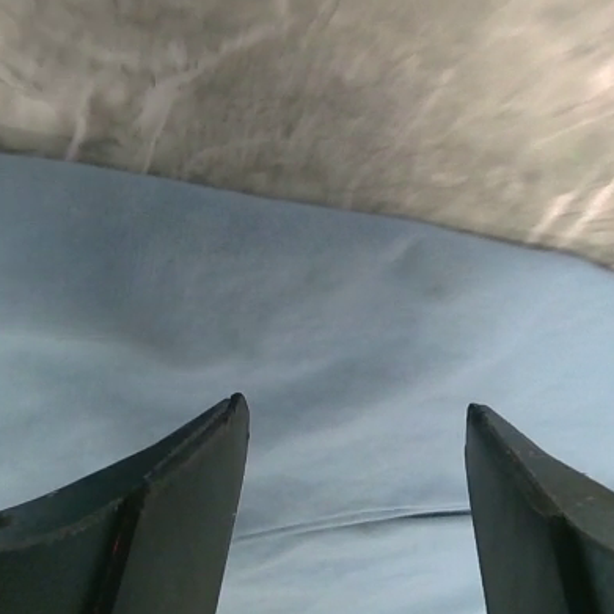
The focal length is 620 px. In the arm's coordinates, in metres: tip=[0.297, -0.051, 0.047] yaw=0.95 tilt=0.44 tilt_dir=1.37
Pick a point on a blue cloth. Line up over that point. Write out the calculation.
Blue cloth: pixel (73, 307)
Going straight down, the gripper lands at: (306, 322)
Error right in the image ≈ -0.057 m
Error up in the image ≈ 0.022 m
Image right, in the arm's axes = (cos(yaw), sin(yaw)) = (cos(0.95), sin(0.95)) = (0.582, 0.813)
Image up, in the arm's axes = (-sin(yaw), cos(yaw)) = (-0.813, 0.582)
Move = error right × image right + error up × image up = -0.057 × (0.582, 0.813) + 0.022 × (-0.813, 0.582) = (-0.051, -0.034) m
New position = tip + move = (0.297, -0.051) + (-0.051, -0.034) = (0.246, -0.085) m
Length of the move = √((-0.051)² + (-0.034)²) = 0.061 m
Lined up already (within 0.02 m)? 0.061 ≥ 0.02, so no
